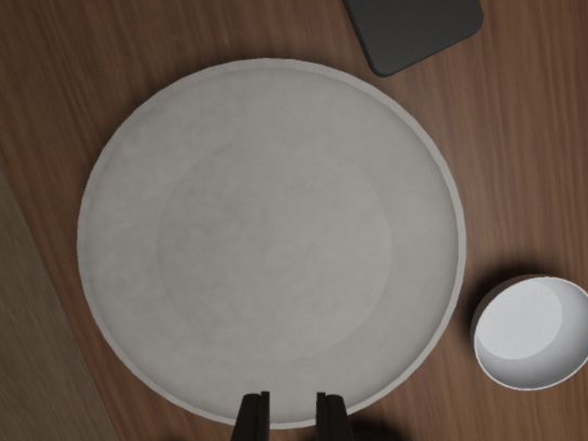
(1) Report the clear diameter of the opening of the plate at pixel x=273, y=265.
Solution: 245 millimeters
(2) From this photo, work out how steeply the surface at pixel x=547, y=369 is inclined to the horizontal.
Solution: 66 degrees
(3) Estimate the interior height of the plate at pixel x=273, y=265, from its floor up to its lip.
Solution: 19 millimeters
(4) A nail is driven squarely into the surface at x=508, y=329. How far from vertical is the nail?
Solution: 0 degrees
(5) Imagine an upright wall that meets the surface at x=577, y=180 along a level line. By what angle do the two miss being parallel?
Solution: 90 degrees
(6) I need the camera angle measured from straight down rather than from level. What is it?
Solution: 13 degrees
